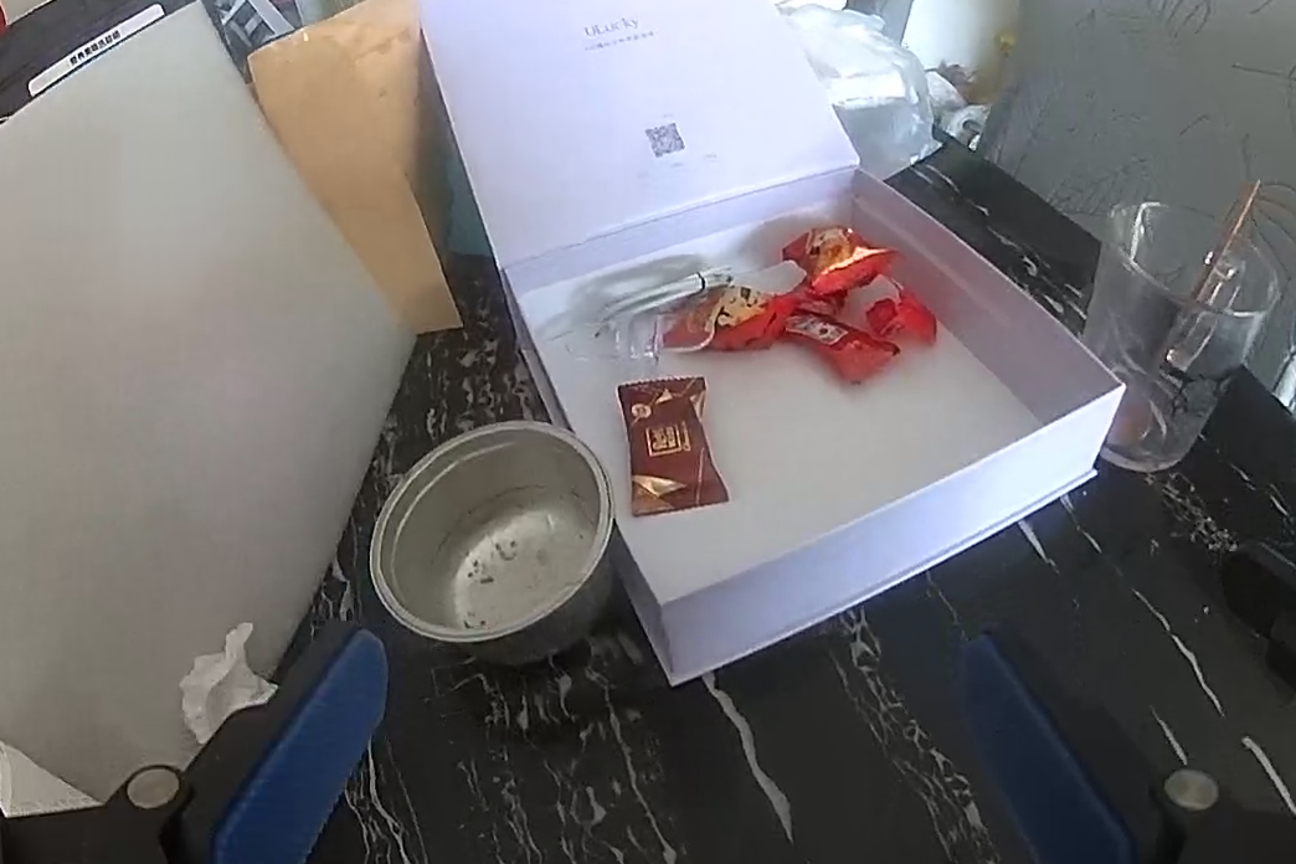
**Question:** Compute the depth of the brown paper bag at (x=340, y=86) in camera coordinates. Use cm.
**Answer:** 33.3 cm.

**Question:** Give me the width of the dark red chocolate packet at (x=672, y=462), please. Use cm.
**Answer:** 3.5 cm.

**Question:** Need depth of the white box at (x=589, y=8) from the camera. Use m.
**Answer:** 0.431 m.

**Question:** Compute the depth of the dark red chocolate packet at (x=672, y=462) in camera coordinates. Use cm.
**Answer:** 34.4 cm.

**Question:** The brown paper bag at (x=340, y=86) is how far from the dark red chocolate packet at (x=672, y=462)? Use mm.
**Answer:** 251 mm.

